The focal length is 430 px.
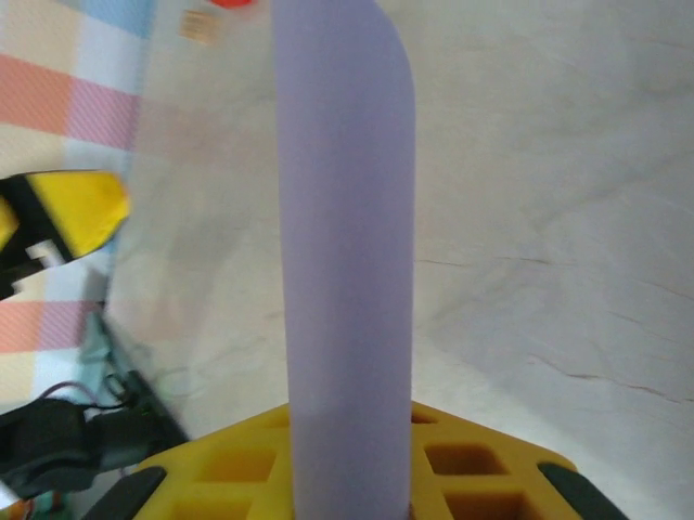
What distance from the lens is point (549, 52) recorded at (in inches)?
8.08

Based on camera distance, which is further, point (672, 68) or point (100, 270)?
point (100, 270)

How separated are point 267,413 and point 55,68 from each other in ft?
2.35

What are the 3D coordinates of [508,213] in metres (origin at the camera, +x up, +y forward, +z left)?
(0.024, 0.216, -0.084)

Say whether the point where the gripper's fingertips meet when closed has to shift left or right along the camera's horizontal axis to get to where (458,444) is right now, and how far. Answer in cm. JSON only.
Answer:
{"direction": "right", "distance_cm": 1.8}

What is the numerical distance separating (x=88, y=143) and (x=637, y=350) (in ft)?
2.41

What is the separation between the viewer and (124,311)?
61.5 cm

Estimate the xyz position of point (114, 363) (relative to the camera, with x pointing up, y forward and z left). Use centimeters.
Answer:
(-15.2, 63.0, 34.0)

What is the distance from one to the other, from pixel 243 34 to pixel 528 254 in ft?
1.17

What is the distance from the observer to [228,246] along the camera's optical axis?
1.353 feet

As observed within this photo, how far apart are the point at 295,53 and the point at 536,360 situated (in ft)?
0.65

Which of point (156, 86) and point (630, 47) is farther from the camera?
point (156, 86)

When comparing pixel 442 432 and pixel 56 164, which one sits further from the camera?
pixel 56 164

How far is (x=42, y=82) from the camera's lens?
1.952 ft

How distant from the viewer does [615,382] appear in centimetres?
17.8

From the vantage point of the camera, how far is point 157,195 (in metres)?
0.55

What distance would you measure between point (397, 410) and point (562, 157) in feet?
0.62

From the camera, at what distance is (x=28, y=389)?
69.5 cm

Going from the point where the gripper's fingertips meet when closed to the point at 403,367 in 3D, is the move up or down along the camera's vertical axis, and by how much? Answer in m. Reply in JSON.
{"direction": "up", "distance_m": 0.022}

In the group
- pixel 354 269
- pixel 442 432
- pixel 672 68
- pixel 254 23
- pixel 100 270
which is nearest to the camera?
pixel 354 269

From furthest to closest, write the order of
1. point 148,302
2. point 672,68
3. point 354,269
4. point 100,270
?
point 100,270, point 148,302, point 672,68, point 354,269

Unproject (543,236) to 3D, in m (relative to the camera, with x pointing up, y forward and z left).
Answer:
(0.012, 0.203, -0.096)

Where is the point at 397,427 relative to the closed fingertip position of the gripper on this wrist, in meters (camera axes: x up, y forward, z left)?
(0.015, -0.042, -0.005)

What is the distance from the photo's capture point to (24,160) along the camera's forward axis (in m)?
0.60

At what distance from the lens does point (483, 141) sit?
0.23 m

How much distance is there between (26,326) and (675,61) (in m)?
0.82

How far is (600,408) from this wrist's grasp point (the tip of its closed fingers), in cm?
14.4
